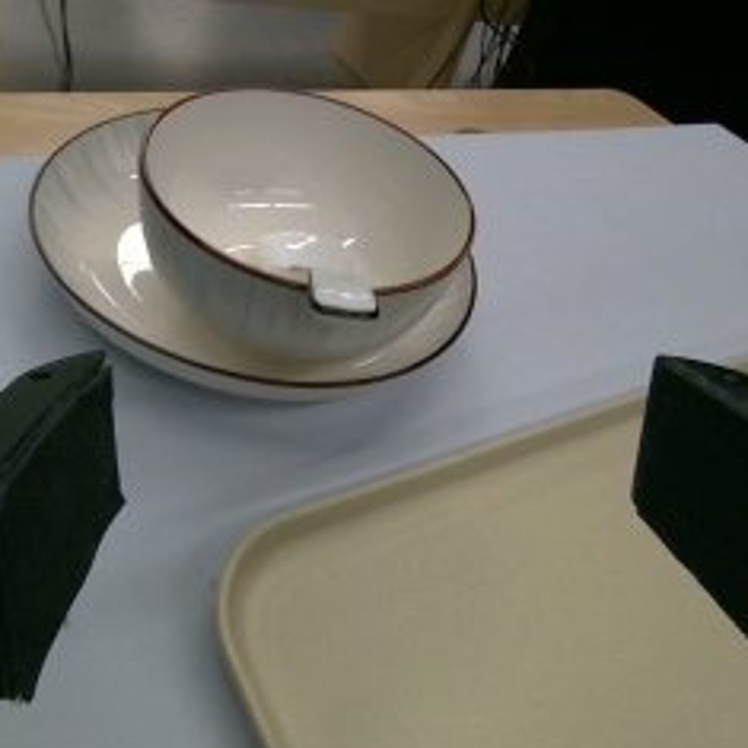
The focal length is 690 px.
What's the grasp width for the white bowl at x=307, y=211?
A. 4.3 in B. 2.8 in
A
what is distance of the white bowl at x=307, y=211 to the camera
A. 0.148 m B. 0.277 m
B
